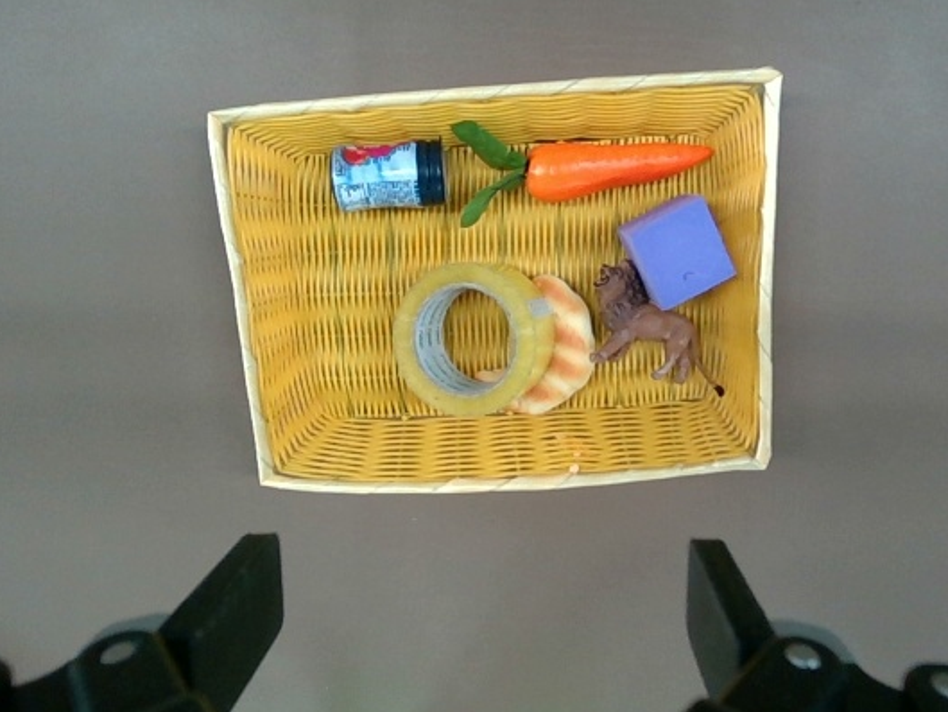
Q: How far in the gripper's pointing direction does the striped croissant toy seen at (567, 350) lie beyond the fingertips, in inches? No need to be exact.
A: 14in.
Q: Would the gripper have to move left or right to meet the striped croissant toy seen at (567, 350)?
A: Right.
